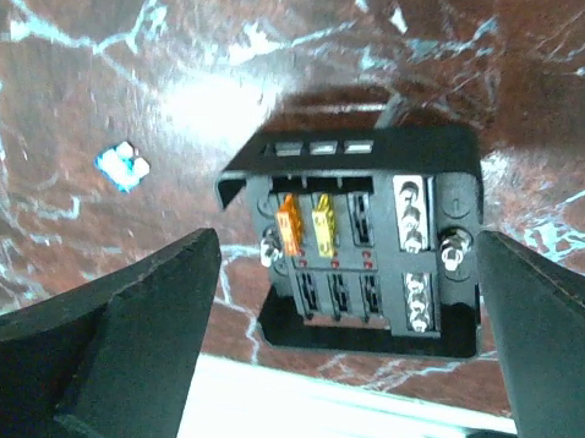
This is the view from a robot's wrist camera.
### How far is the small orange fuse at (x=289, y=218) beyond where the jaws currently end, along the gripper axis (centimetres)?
~1.2 cm.

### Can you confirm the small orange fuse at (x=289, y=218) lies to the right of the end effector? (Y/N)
N.

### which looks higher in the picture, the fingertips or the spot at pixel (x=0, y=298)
The fingertips.

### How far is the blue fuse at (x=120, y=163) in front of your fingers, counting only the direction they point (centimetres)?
~5.3 cm.

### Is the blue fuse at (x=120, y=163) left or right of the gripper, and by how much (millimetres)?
92 mm to the left.

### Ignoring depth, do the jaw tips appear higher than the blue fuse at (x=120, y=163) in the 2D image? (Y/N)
N.

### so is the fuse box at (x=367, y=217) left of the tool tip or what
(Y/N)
N.

